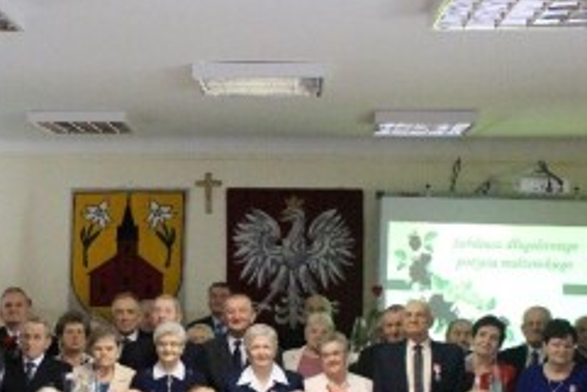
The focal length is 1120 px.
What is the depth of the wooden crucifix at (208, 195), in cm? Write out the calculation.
Edge pixels: (208, 171), (208, 214)
Real span ≈ 38.2 cm
Span in the image = 214 - 171 = 43 px
Depth = focal length × real span / span in the image = 1120 × 38.2 / 43 = 995.0 cm
